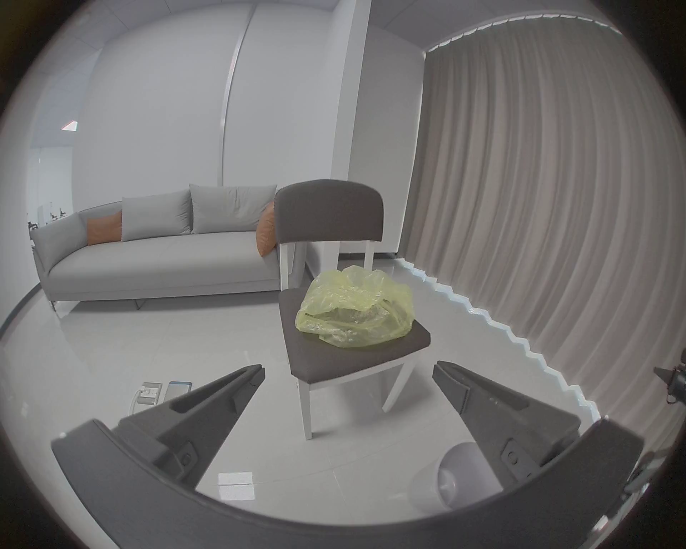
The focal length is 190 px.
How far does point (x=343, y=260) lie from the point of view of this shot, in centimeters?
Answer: Depth: 213 cm.
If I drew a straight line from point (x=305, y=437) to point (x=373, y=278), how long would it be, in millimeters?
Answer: Roughly 601 mm in a straight line.
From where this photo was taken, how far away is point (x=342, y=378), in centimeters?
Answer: 40 cm, roughly.
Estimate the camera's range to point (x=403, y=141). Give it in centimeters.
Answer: Close to 179 cm.
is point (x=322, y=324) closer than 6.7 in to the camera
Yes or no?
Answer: no
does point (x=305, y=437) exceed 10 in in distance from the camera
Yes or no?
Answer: yes
